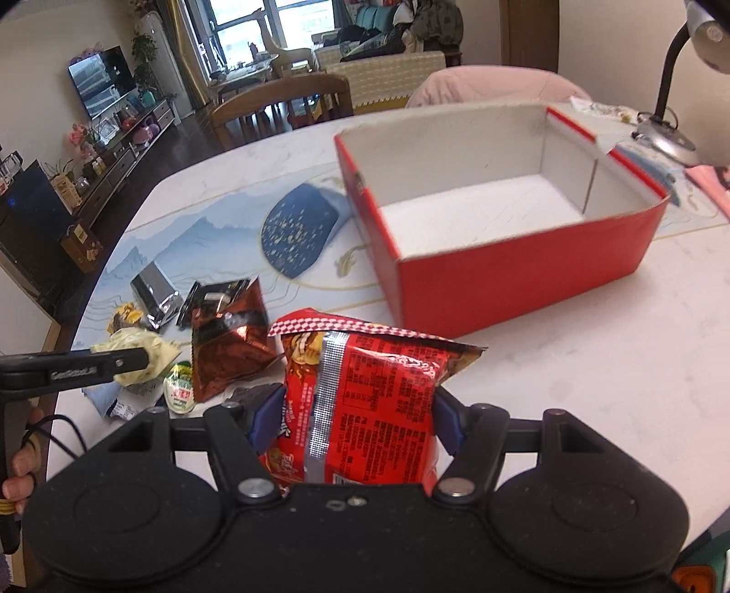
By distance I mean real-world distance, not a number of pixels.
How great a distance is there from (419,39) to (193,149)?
2281mm

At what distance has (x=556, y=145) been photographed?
1.122 ft

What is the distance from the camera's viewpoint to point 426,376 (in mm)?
120

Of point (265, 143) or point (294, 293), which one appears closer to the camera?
point (294, 293)

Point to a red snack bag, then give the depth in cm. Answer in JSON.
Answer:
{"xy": [365, 402], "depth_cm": 12.3}

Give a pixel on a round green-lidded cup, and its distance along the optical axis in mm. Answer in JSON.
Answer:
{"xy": [180, 390], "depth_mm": 275}

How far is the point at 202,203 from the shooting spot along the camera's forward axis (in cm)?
50.4

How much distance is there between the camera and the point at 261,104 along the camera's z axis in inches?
34.95

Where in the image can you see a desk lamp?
[671,137]

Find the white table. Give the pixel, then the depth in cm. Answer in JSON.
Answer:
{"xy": [616, 365], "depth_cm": 23.3}

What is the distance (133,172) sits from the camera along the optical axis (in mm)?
2736

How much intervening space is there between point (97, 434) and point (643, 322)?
1.900 feet

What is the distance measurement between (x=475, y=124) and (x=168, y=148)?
3759mm

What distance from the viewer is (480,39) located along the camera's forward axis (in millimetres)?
1511

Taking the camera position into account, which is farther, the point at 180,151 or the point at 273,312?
the point at 180,151

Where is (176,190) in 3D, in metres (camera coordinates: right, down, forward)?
(-0.351, -0.235, 0.564)

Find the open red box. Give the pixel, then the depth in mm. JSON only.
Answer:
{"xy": [525, 269], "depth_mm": 222}

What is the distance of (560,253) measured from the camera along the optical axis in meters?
0.22

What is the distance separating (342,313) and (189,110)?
487.4 centimetres

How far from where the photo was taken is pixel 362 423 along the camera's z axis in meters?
0.12

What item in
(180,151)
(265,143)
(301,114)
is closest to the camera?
(265,143)

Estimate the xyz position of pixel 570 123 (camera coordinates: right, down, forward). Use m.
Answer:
(0.251, -0.221, 0.297)
